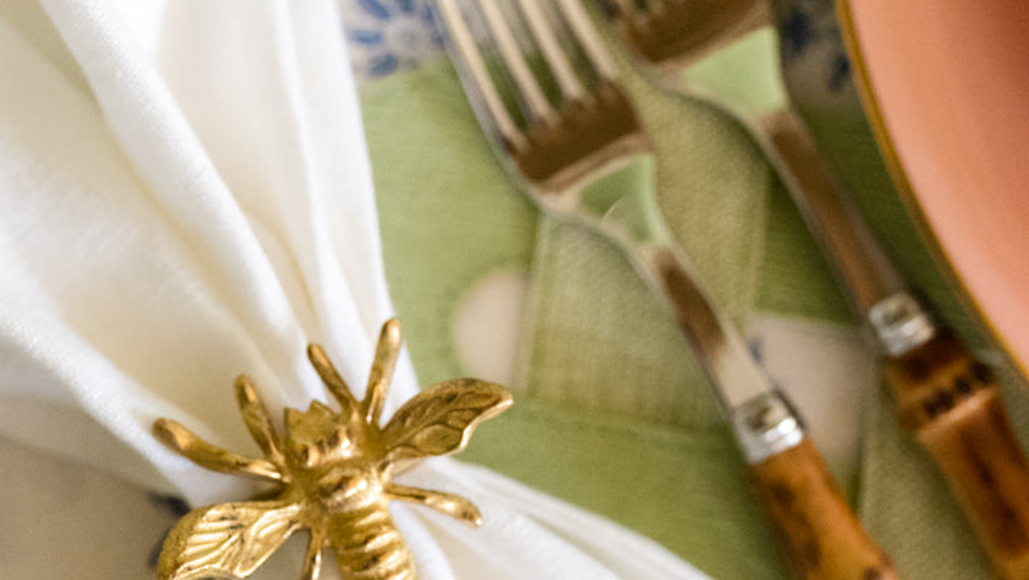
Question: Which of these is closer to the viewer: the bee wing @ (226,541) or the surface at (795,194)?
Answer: the bee wing @ (226,541)

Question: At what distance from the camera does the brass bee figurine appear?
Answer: 29.5 cm

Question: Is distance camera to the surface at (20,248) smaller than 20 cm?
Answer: no

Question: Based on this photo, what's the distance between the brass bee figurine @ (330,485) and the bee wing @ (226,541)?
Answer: 1.7 cm

